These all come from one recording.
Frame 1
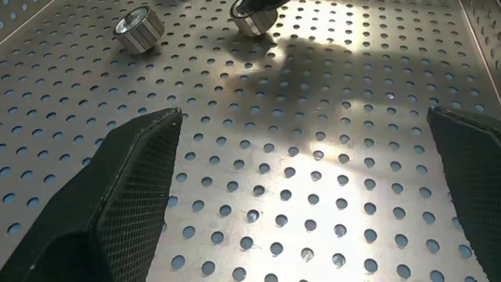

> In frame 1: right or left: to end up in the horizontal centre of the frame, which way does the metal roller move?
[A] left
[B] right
[B]
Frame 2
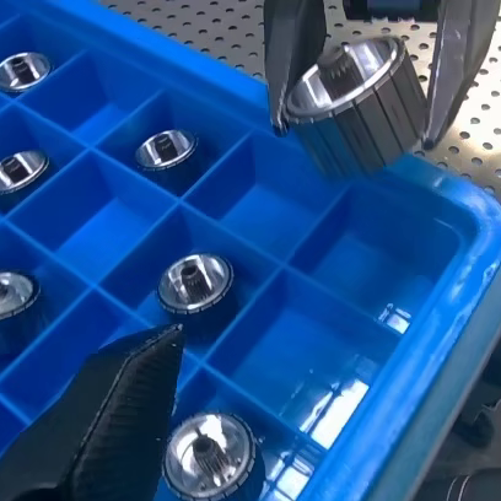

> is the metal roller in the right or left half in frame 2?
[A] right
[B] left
[A]
